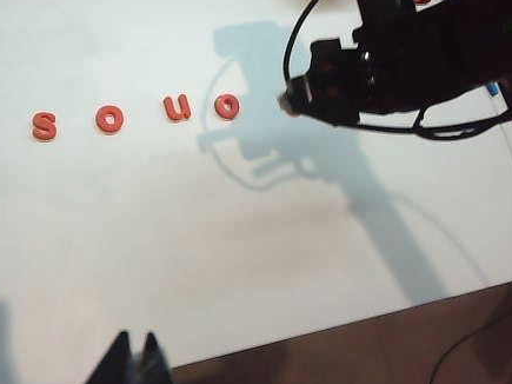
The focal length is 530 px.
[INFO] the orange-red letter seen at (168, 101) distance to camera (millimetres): 502
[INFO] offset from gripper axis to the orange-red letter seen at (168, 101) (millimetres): 12 left; 134 down
